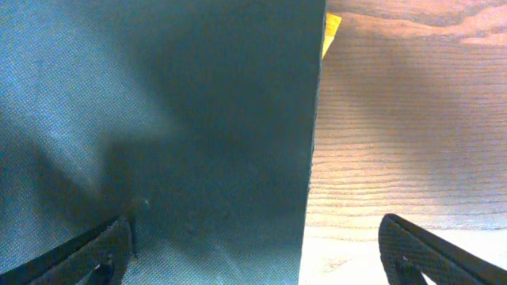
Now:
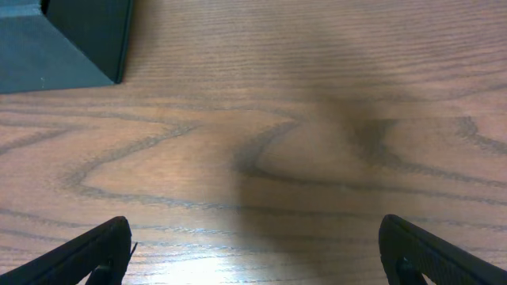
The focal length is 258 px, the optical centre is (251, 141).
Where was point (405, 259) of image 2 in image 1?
on the gripper
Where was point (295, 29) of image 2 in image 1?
[439, 144]
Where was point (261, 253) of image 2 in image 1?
out of view
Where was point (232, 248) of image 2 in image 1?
out of view
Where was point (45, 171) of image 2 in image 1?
out of view
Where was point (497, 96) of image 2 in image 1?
out of view
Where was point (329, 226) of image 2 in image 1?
out of view
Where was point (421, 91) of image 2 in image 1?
out of view
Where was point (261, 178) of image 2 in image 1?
out of view
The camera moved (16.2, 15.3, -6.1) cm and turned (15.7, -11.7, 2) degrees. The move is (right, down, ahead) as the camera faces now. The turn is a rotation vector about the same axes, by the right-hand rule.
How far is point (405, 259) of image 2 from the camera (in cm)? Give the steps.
In image 1: it moves with the camera, so can't triangulate
Estimated depth: about 7.7 cm
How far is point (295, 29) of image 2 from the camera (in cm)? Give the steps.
In image 1: (439, 144)
Lens distortion: small
With the camera's turn undone = (439, 144) rotated by (-15.7, 11.7, -2) degrees = (548, 216)
Parallax in x = 548 - 295 = 253 px
Pixels from centre = 548 - 251 = 297 px
Depth = (focal length * move right - pixels from centre * move ahead) / parallax = (258 * 16.2 - 297 * (-6.1)) / 253 = (4179.6 - (-1811.7)) / 253 = 5991.3 / 253 = 23.7 cm
